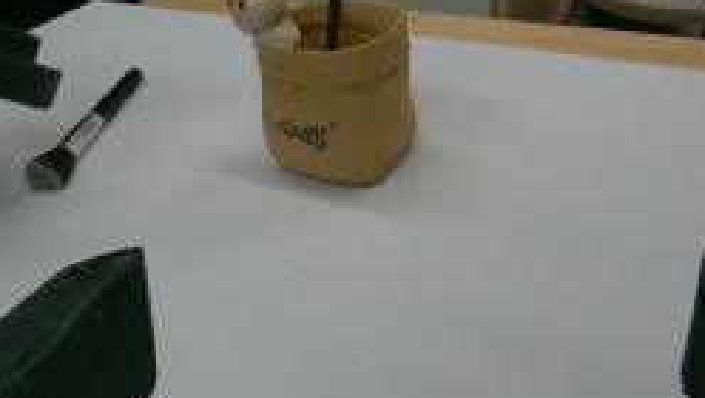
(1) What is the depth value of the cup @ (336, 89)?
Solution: 29.7 centimetres
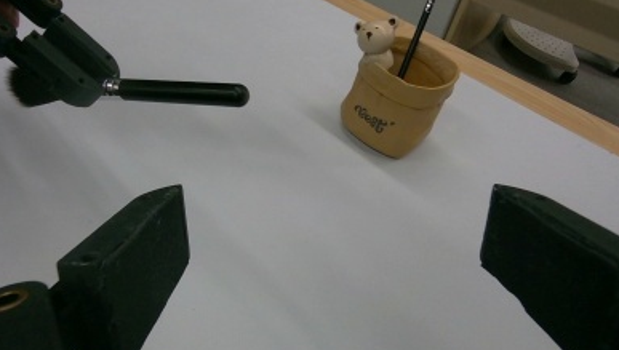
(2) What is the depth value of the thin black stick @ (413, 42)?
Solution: 29.4 centimetres
